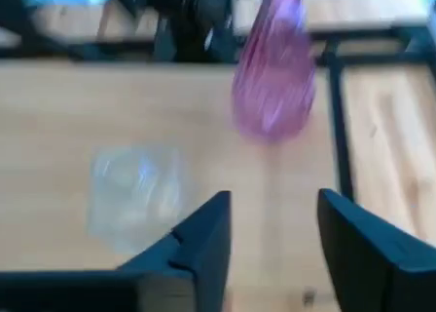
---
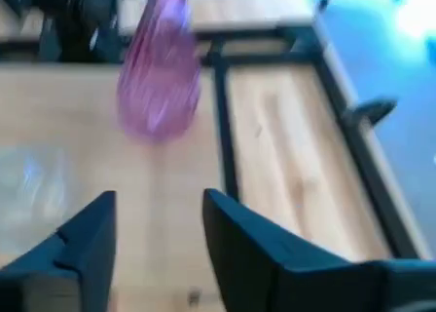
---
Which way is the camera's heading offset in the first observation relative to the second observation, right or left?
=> left
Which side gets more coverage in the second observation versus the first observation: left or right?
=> right
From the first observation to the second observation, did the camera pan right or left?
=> right
